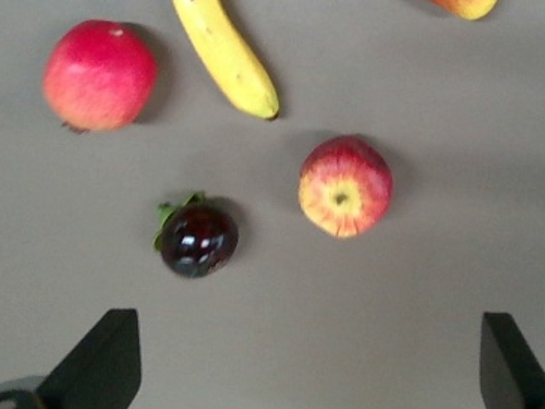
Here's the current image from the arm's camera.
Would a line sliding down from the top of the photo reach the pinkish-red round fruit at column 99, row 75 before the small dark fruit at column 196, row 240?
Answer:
yes
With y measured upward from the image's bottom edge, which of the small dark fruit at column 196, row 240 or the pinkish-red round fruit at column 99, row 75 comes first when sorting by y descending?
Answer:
the pinkish-red round fruit
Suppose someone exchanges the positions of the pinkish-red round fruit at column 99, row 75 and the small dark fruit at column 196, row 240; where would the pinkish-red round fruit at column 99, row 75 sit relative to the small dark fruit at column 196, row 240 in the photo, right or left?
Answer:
right
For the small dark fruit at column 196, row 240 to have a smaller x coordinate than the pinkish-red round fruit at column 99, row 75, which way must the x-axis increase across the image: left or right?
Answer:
left
